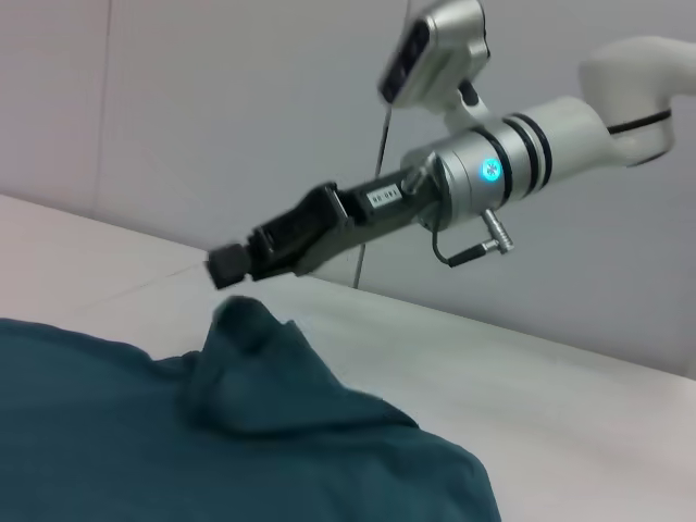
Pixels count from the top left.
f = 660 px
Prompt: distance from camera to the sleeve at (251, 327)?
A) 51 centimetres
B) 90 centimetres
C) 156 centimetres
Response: A

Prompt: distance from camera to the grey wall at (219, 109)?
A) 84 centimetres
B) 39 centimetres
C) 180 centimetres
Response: A

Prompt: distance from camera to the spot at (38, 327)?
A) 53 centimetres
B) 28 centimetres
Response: A

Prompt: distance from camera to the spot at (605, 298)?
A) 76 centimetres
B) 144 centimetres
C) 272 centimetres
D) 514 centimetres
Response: A

